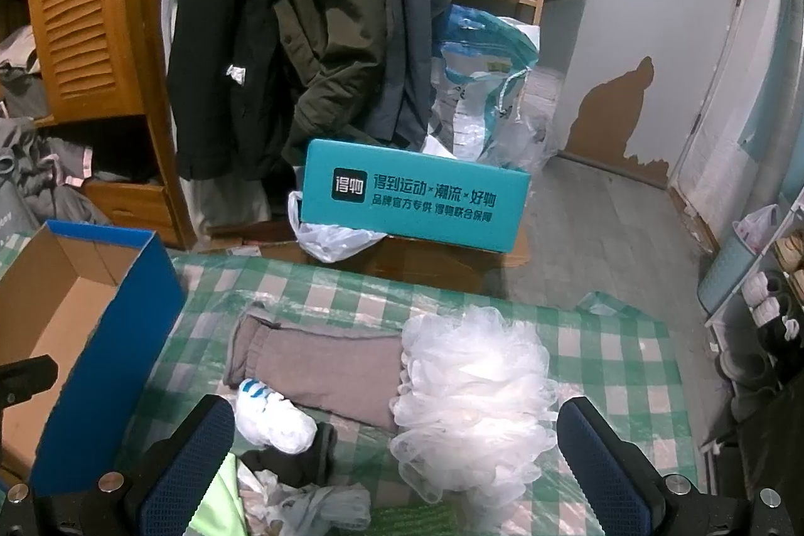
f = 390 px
To get the open blue cardboard box at <118, 326> out of the picture by the shortest sideways route, do I slide it left or right?
left
Suppose both were swapped for identical balls at the same spots. Which ball would appear tinier, the teal shoebox or the grey sock at <319, 364>?
the teal shoebox
Would the teal shoebox need a longer hook than the dark sock at <300, 461> to pull it in to the camera?
yes
